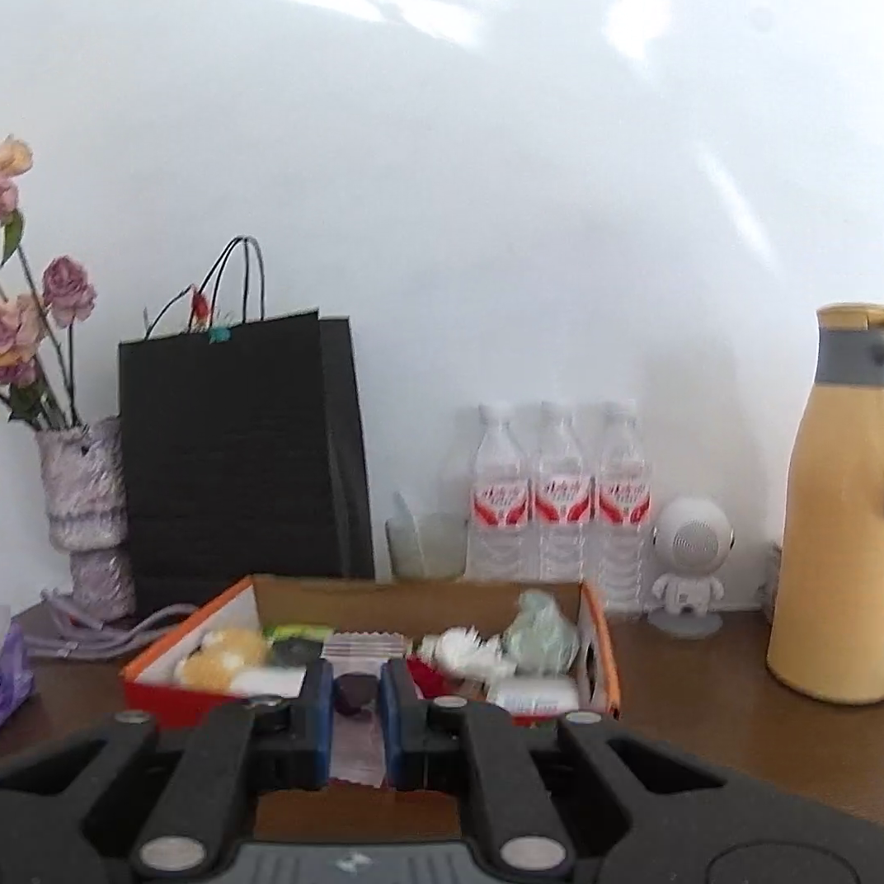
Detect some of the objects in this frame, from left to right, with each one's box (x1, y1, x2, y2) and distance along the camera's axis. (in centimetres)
- textured flower vase: [36, 417, 134, 621], 66.2 cm
- pink artificial flower: [43, 256, 96, 328], 55.0 cm
- black paper bag: [120, 312, 374, 614], 59.9 cm
- orange cardboard box: [122, 575, 620, 727], 56.7 cm
- clear plastic cup: [385, 513, 468, 580], 64.4 cm
- clear plastic water bottle: [467, 403, 532, 581], 60.5 cm
- clear plastic water bottle: [534, 402, 593, 581], 57.2 cm
- clear plastic water bottle: [595, 403, 651, 614], 55.6 cm
- white robot figurine: [648, 498, 735, 639], 52.8 cm

